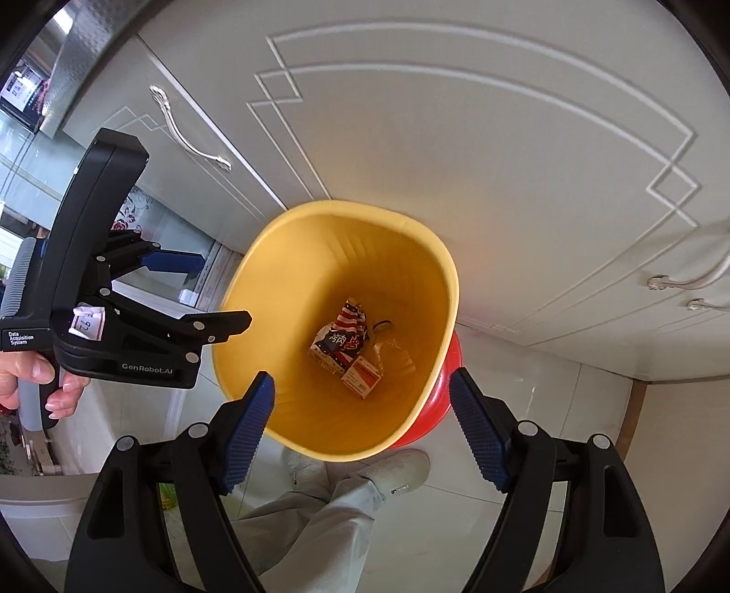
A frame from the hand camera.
lens-to-point [407, 378] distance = 0.392 m
distance from the wrapper seen at [339, 338] to the box seen at [362, 376] = 0.069 m
camera range to the box seen at [362, 376] = 0.415 m
depth reading for point [419, 523] = 0.555 m
dist point [407, 378] to point [533, 97] = 0.370 m
point [419, 523] to point [314, 358] straight line = 0.568 m
